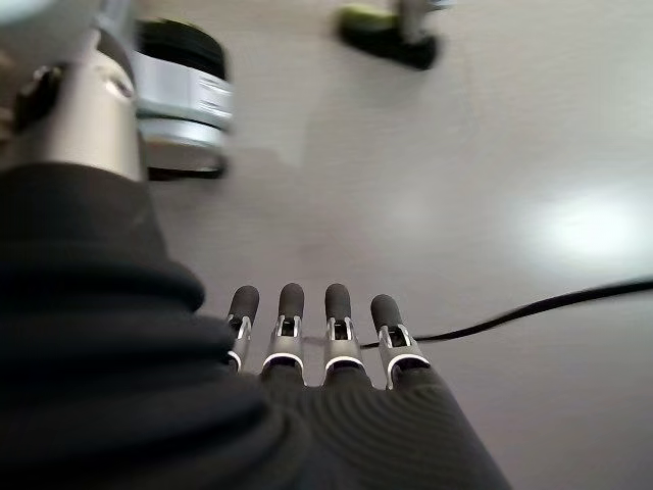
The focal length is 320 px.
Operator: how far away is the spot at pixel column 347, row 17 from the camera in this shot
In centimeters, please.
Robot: 58.7
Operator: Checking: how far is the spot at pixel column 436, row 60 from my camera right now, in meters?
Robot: 0.613
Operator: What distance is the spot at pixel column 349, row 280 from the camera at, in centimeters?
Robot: 62.7
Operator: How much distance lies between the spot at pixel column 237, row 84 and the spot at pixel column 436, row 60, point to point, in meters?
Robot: 0.376
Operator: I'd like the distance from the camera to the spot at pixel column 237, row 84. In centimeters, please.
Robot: 60.4
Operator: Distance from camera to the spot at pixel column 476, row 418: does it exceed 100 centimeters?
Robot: nope
